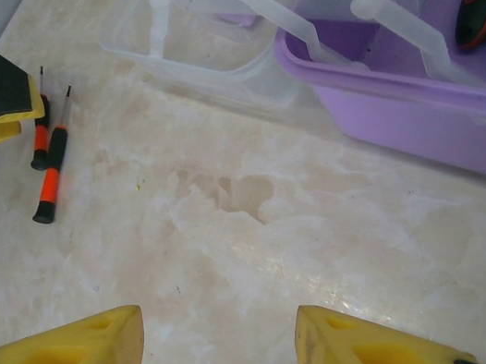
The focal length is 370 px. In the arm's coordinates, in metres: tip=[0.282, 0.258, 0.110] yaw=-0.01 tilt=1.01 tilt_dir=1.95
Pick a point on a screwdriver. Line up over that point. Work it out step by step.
Screwdriver: at (45, 211)
Going straight down, the gripper lands at: (328, 339)
Offset right in the picture ≈ -0.221 m
Offset up in the picture ≈ 0.107 m
Picture right, in the arm's axes = (cos(yaw), sin(yaw)) = (cos(-0.01), sin(-0.01)) = (1.000, -0.010)
Picture up, in the arm's axes = (-sin(yaw), cos(yaw)) = (0.010, 1.000)
Move = offset right × picture right + offset up × picture up = -0.221 × (1.000, -0.010) + 0.107 × (0.010, 1.000) = (-0.220, 0.109) m
New position = tip + move = (0.282, 0.258) + (-0.220, 0.109) = (0.062, 0.367) m
Distance to move = √((-0.220)² + 0.109²) = 0.246 m
Lined up already (within 0.02 m)? 0.246 ≥ 0.02, so no
